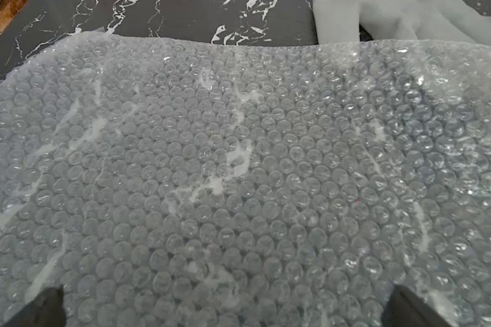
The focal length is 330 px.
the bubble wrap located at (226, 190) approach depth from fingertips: 8.8 cm
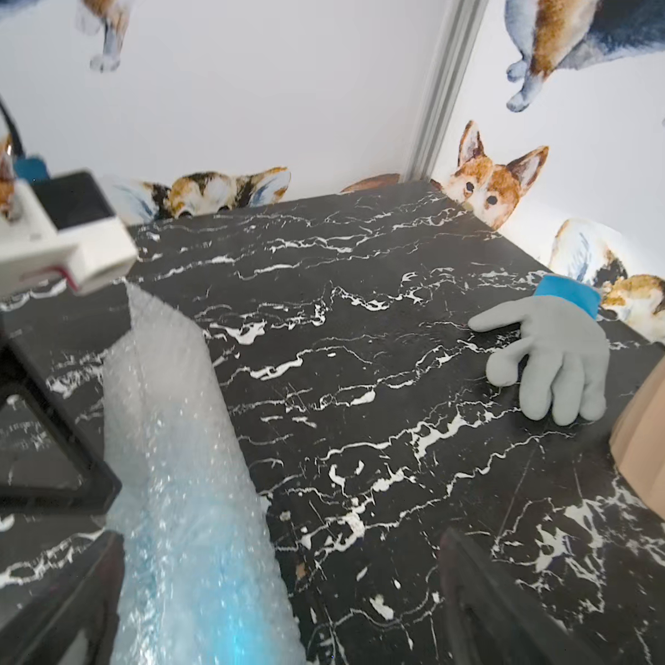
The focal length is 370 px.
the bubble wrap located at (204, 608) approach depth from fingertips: 4.1 cm
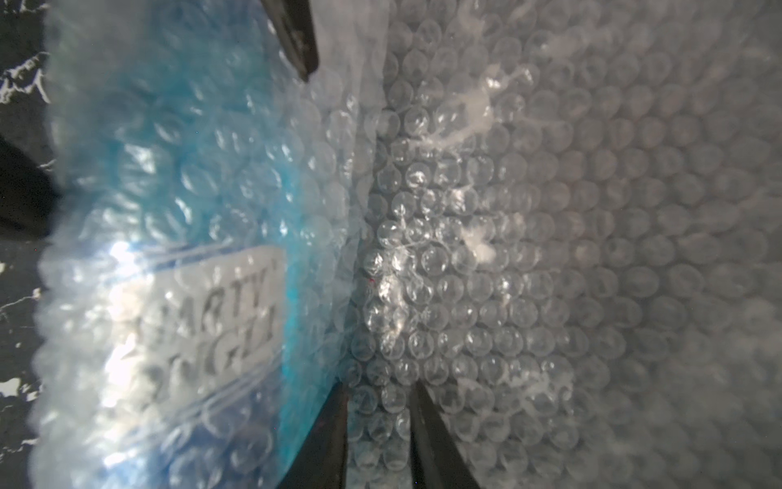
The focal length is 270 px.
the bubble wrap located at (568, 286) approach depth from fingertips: 2.3 cm
